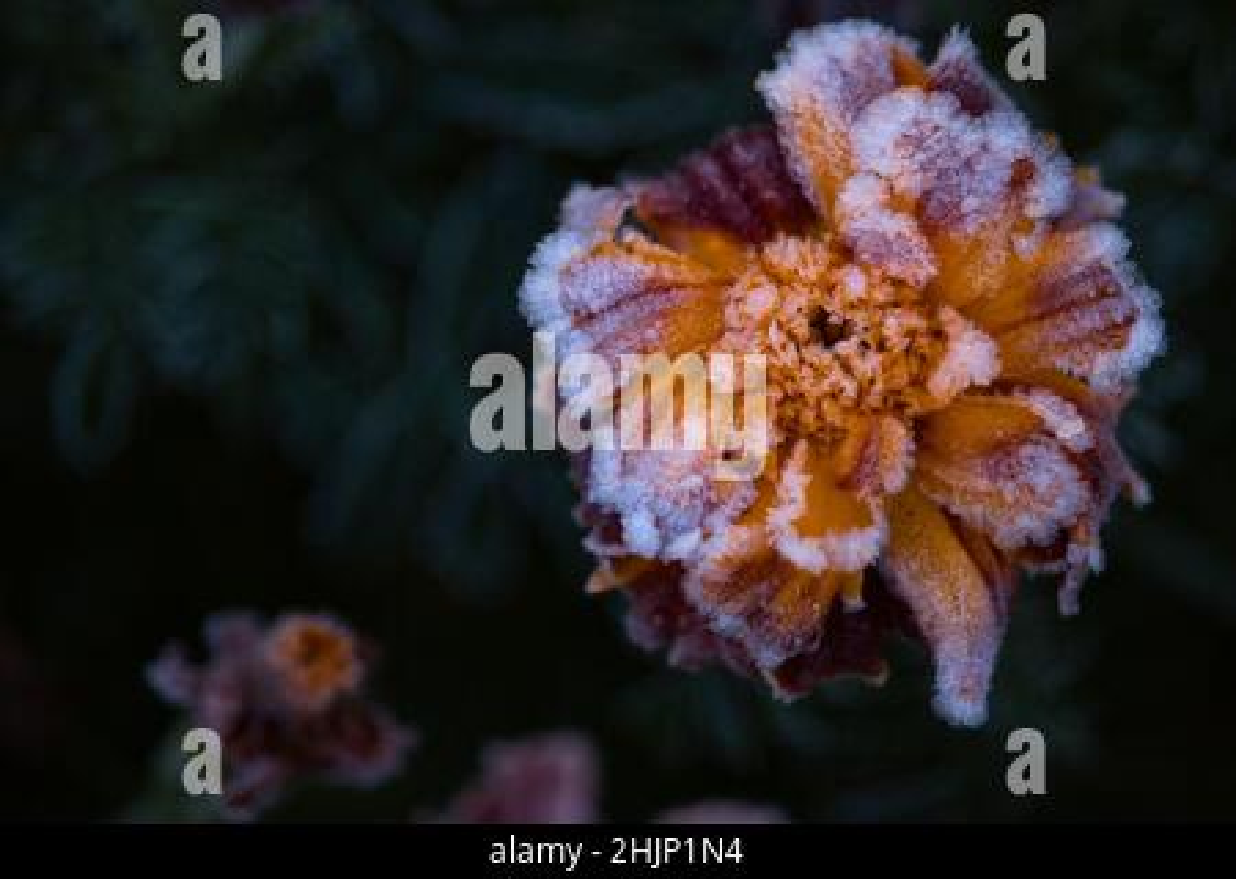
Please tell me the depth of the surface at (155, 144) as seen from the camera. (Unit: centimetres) 26.0 centimetres
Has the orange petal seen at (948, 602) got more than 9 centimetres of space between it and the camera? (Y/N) Y
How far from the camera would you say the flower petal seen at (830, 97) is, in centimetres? 20.3 centimetres
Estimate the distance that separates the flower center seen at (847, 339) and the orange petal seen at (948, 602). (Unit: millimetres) 20 millimetres
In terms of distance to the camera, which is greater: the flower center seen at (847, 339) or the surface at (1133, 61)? the surface at (1133, 61)
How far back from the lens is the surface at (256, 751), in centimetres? 23.7 centimetres
